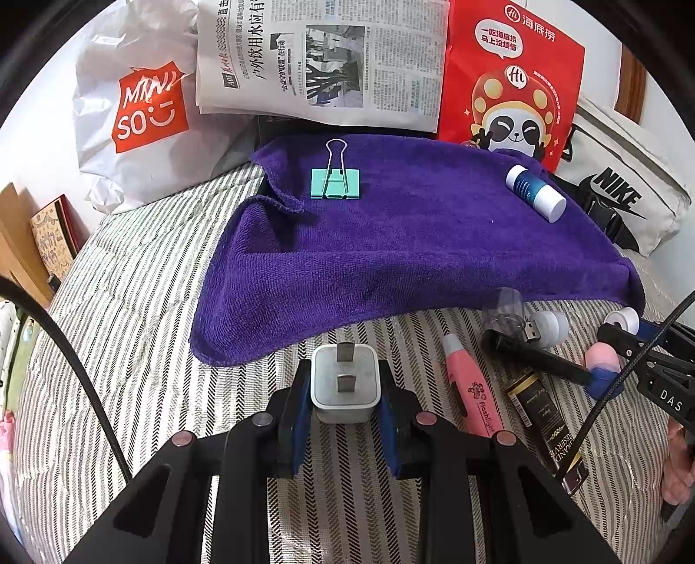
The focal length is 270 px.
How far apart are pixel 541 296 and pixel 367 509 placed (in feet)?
0.561

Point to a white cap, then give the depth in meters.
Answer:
[550,204], 0.205 meters

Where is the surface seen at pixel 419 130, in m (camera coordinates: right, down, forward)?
(0.089, -0.198, 0.253)

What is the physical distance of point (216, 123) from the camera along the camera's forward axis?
20.7 centimetres

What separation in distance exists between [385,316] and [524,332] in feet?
0.275

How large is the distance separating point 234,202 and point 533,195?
0.317 m

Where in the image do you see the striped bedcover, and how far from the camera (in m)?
[130,326], 0.139 m

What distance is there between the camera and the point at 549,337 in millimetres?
119

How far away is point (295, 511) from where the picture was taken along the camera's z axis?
3.34 inches

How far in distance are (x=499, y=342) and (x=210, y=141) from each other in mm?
307

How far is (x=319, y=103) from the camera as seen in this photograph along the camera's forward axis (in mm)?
212

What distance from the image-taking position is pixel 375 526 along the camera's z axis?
8.1 centimetres

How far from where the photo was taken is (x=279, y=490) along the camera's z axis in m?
0.090

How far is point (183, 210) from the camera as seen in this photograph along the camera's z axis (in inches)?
8.77

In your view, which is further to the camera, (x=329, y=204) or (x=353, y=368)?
(x=329, y=204)

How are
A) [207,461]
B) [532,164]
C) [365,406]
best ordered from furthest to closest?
[532,164]
[365,406]
[207,461]

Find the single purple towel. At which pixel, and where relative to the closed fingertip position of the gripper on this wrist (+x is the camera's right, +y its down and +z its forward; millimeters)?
(413, 260), offset (34, -54, -7)

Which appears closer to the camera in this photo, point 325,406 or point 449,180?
point 325,406

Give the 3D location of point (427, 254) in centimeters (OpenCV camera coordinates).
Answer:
(4.2, -2.3, 12.5)

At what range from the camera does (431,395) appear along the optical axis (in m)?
0.119
